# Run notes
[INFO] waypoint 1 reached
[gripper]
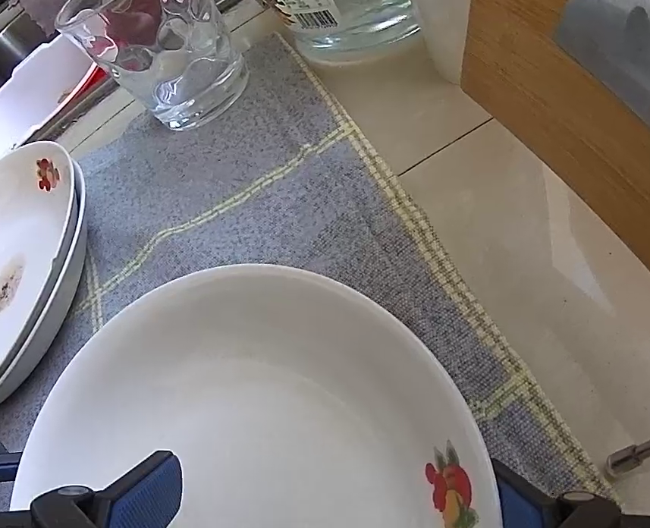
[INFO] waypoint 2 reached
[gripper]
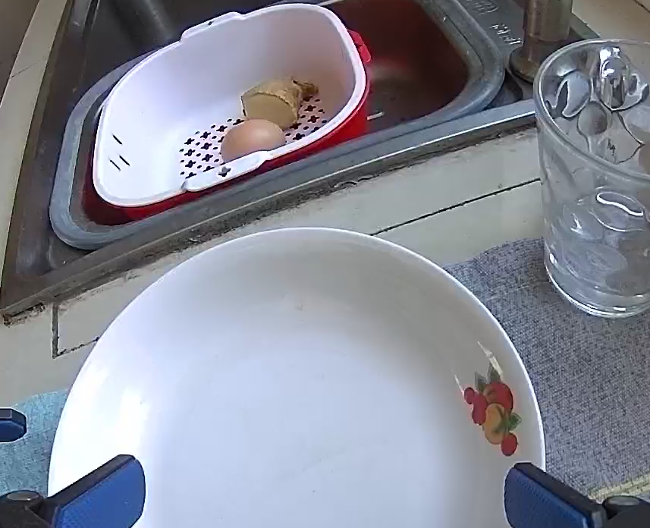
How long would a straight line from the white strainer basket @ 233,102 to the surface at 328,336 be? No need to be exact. Approximately 33 cm.
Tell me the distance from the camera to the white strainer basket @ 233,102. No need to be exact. Estimated at 49 cm.
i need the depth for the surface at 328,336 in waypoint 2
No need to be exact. That's 22 cm.
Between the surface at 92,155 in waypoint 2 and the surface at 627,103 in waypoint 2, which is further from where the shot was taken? I think the surface at 92,155 in waypoint 2.
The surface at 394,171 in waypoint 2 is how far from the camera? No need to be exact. Estimated at 30 cm.
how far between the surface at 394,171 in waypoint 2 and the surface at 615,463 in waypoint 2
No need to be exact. About 19 cm, straight-line.
